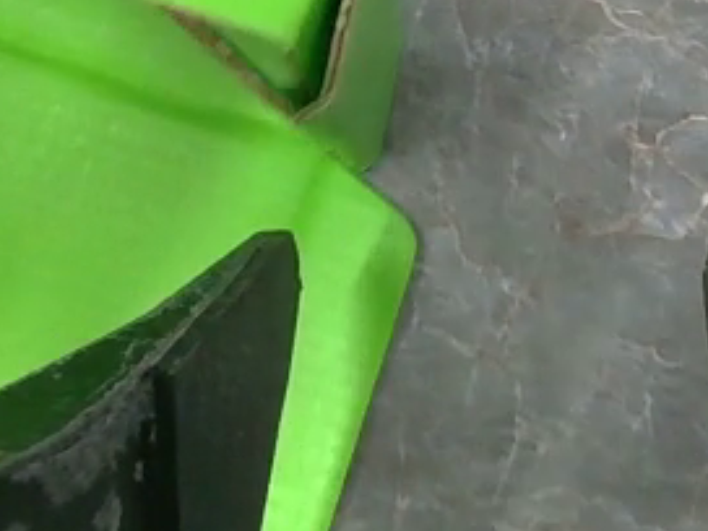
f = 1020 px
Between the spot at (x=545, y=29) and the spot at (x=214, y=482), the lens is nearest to the spot at (x=214, y=482).
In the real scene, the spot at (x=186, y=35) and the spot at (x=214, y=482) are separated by 4.1 inches, point to point.
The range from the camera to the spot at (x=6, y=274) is 7.6 inches.
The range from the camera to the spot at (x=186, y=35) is 7.6 inches.
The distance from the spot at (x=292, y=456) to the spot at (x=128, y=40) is 3.2 inches.
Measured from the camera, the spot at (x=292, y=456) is 7.4 inches away.
